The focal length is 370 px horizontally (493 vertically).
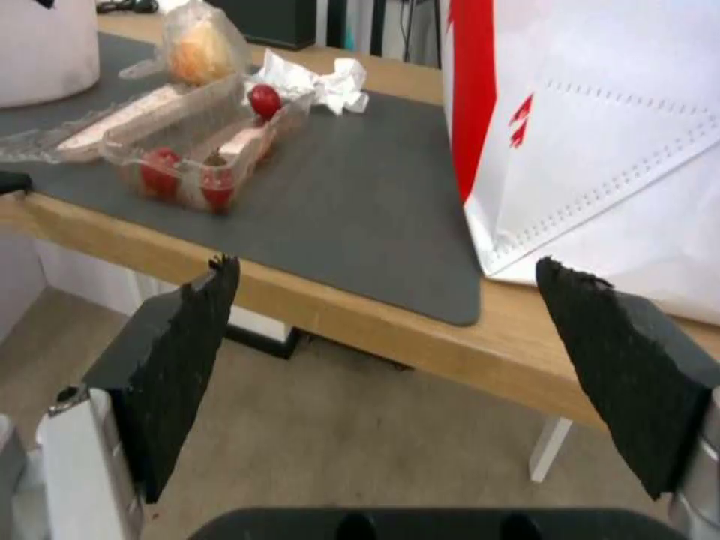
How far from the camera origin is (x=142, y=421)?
75mm

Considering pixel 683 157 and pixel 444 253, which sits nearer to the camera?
pixel 683 157

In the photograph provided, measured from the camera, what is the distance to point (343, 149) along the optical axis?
37.7 cm

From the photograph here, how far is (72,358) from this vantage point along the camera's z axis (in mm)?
1157

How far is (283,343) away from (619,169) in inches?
43.93

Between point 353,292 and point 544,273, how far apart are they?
126 mm

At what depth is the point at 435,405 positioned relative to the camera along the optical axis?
116.1cm

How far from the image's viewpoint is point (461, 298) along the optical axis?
235 millimetres

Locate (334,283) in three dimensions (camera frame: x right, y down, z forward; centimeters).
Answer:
(-1.8, 0.6, 23.3)

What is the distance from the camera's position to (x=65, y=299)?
4.349 ft

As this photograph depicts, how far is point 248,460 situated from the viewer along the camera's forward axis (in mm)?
962

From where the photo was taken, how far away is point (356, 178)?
0.335 metres

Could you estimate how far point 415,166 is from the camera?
14.66 inches

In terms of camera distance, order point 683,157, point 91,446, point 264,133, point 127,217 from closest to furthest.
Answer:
point 91,446 < point 683,157 < point 127,217 < point 264,133

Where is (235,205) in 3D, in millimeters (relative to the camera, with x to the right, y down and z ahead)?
(-97, -37, 281)

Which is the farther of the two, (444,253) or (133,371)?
(444,253)

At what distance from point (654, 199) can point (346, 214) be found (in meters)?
0.197

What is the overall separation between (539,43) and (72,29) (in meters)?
0.443

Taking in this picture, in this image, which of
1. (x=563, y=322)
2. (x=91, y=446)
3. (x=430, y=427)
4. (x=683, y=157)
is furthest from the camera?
(x=430, y=427)

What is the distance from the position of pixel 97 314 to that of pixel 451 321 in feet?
4.825

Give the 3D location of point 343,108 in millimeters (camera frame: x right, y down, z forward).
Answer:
(-23, -156, 466)

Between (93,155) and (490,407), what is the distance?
1.169 meters
